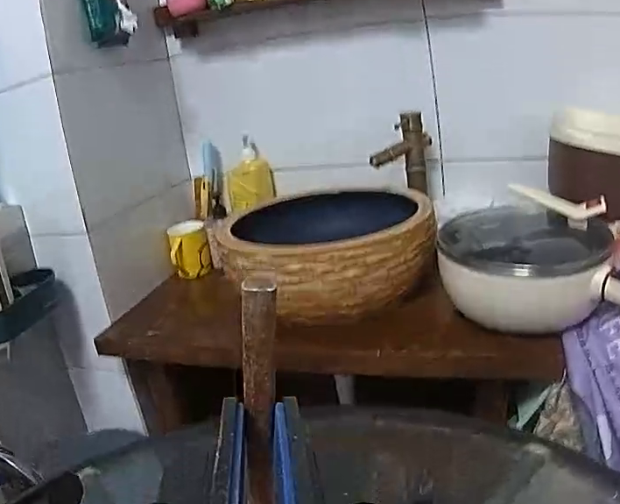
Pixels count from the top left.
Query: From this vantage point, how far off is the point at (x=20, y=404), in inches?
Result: Its depth is about 36.3 in.
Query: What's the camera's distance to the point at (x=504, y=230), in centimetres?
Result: Somewhere near 80.3 cm.
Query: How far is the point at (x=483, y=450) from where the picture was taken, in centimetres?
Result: Roughly 54.3 cm.
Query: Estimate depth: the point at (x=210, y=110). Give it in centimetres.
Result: Estimated at 121.3 cm.
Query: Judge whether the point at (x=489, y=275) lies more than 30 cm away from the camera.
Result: yes
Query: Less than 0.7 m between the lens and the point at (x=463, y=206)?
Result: no
